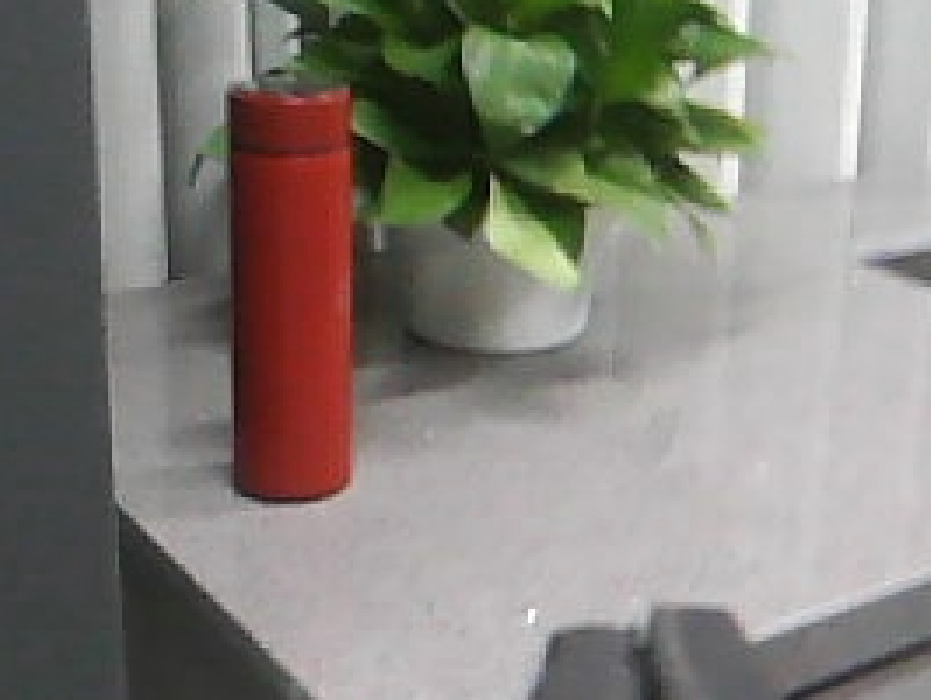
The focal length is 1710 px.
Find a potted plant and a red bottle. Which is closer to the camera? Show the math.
Potted plant: at (519, 47), depth ≈ 102.7 cm
Red bottle: at (288, 127), depth ≈ 87.5 cm
Compare the depths: 87.5 < 102.7
Answer: red bottle
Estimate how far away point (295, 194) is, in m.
0.888
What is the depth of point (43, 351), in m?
0.529
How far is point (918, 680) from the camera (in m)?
0.907
